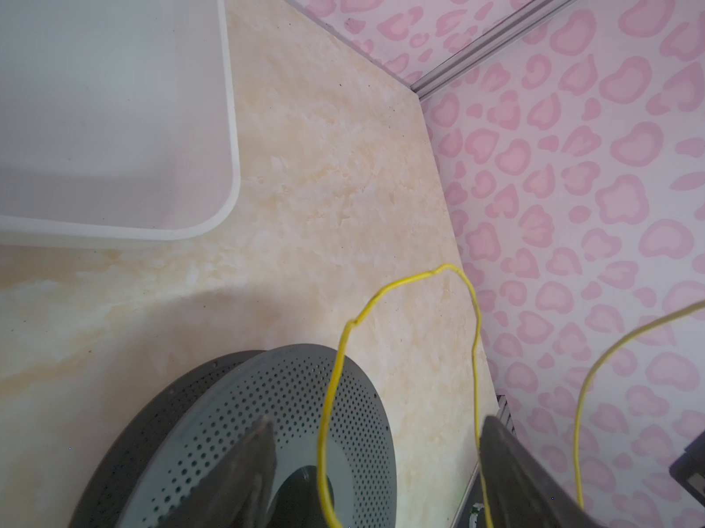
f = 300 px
To point right at the white rectangular plastic tub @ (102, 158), I need to shift 17.7 cm left and 5.8 cm up.
The gripper's remaining advance to be level with the white rectangular plastic tub is 14.5 cm.
